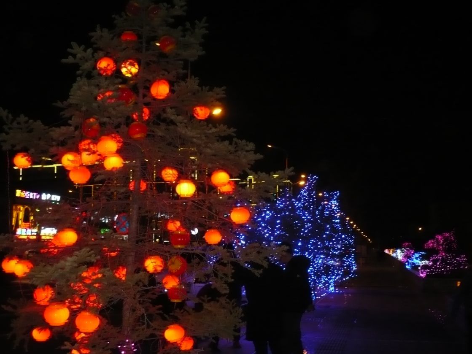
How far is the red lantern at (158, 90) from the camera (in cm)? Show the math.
Edge pixels: (160, 79), (160, 99)
Actual size: about 17.6 cm
Size in pixels = 99 - 79 = 20 px
Focal length: about 600 px
Distance from the camera = focal length * actual size / size in pixels = 600 * 17.6 / 20 = 528.0 cm
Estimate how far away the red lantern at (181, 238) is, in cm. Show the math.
Edge pixels: (169, 238), (190, 238)
Actual size: about 17.7 cm
Size in pixels = 190 - 169 = 21 px
Distance from the camera = focal length * actual size / size in pixels = 600 * 17.7 / 21 = 505.7 cm
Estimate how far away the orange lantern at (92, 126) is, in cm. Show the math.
Edge pixels: (91, 117), (91, 138)
Actual size: about 17.1 cm
Size in pixels = 138 - 117 = 21 px
Distance from the camera = focal length * actual size / size in pixels = 600 * 17.1 / 21 = 488.6 cm
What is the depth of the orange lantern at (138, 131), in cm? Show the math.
Edge pixels: (127, 130), (147, 130)
Actual size: about 16.5 cm
Size in pixels = 147 - 127 = 20 px
Distance from the camera = focal length * actual size / size in pixels = 600 * 16.5 / 20 = 495.0 cm
